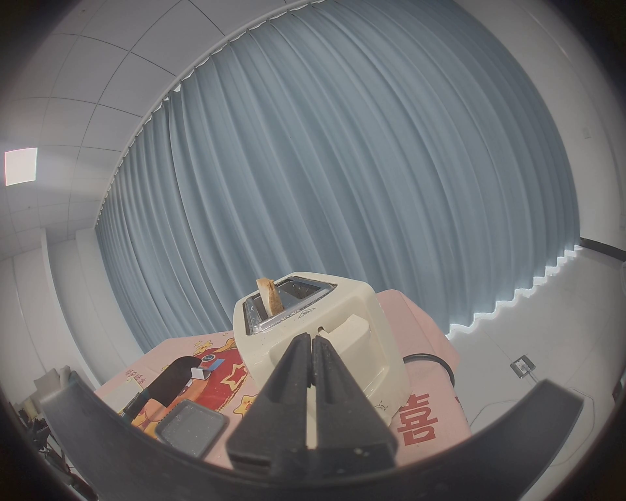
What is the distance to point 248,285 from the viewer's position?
3.653ft

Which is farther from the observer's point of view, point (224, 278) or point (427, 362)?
point (224, 278)

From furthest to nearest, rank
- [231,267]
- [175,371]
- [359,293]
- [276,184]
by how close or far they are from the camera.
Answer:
[231,267], [276,184], [175,371], [359,293]

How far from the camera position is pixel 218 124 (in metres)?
0.929

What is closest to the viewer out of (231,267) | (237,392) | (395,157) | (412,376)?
(412,376)

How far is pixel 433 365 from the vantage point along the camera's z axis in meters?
0.164

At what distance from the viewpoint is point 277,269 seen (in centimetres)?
101.8

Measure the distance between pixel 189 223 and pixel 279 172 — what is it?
779 mm

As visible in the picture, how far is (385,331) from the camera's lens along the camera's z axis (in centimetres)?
12.9

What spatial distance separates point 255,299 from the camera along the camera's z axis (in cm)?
23.7

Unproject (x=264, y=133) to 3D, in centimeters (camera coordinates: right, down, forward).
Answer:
(-29.1, -70.2, 87.3)

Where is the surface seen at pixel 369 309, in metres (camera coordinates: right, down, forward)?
(0.044, 0.046, 0.124)

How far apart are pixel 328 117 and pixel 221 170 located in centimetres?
74.6

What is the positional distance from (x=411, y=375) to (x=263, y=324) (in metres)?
0.200

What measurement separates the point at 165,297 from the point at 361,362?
6.849 feet

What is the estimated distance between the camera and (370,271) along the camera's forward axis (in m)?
0.908

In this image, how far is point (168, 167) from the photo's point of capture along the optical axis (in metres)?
1.070

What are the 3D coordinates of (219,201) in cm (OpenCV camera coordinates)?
(-64.2, -33.9, 105.1)

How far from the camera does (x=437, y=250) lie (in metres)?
0.822

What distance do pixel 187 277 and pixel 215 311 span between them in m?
0.384

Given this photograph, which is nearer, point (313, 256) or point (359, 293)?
point (359, 293)

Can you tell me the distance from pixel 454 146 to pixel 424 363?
1.100 metres

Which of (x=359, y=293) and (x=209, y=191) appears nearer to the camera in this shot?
(x=359, y=293)
